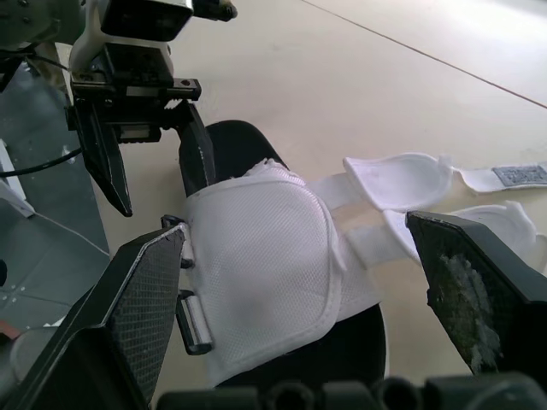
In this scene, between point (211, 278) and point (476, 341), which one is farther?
point (211, 278)

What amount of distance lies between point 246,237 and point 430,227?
0.307ft

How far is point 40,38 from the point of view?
23.9 cm

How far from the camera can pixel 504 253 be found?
67mm

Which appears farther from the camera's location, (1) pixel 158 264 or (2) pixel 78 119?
(2) pixel 78 119

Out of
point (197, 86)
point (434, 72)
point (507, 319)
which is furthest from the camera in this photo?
point (434, 72)

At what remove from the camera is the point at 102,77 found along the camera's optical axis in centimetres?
18.8

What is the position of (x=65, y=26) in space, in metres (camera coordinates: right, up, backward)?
(-0.147, 0.128, -0.230)

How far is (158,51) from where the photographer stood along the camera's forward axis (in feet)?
0.676

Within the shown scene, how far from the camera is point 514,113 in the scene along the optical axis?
29.6cm

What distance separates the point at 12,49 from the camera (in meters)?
0.248

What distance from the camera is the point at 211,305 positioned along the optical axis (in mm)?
153

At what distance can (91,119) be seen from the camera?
0.190 meters

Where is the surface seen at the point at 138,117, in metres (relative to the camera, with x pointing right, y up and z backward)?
(-0.087, 0.057, -0.209)

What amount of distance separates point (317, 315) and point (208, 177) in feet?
0.341

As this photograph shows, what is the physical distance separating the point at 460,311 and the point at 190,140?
18.8 cm

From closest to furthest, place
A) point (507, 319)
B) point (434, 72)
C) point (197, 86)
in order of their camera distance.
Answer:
point (507, 319) < point (197, 86) < point (434, 72)

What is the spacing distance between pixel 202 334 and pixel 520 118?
32.1 centimetres

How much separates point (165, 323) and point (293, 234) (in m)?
0.089

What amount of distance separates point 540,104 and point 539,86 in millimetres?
31

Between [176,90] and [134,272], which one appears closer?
[134,272]

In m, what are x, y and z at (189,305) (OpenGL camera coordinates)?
(-0.039, -0.045, -0.152)

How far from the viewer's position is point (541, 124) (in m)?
0.282
